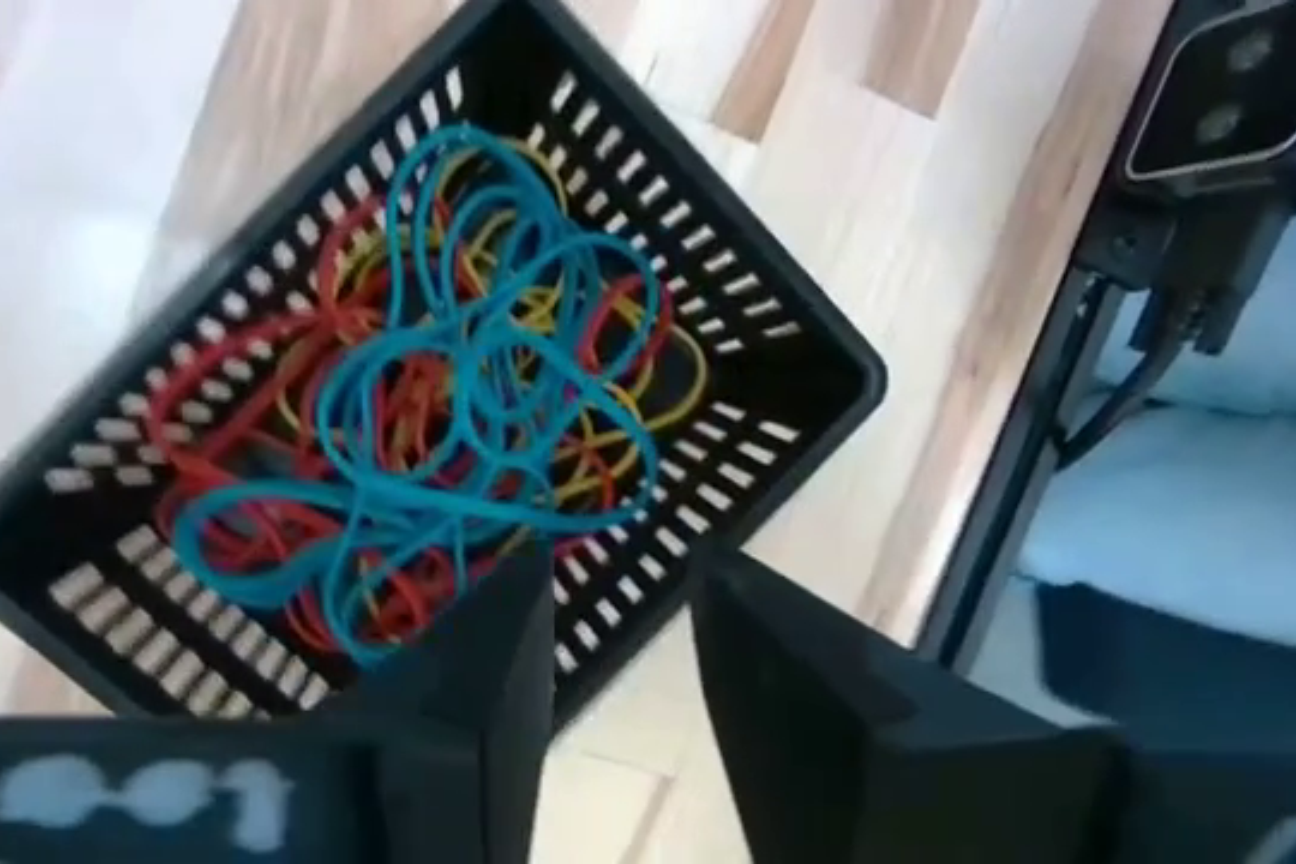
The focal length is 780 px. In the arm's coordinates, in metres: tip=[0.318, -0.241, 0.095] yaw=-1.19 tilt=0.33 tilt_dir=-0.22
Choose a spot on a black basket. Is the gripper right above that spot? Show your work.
Black basket: pixel (56, 553)
Spot straight below the gripper: (537, 492)
Gap right in the picture ≈ -0.100 m
Gap up in the picture ≈ -0.006 m
Picture right, in the arm's axes = (cos(yaw), sin(yaw)) = (cos(-1.19), sin(-1.19)) = (0.372, -0.928)
Picture up, in the arm's axes = (-sin(yaw), cos(yaw)) = (0.928, 0.372)
Move = gap right × picture right + gap up × picture up = -0.100 × (0.372, -0.928) + (-0.006) × (0.928, 0.372) = (-0.043, 0.091) m
Target = tip + move = (0.318, -0.241) + (-0.043, 0.091) = (0.275, -0.150) m
Length of the move = √((-0.043)² + 0.091²) = 0.101 m
Lined up (within 0.02 m)? 0.101 ≥ 0.02, so no
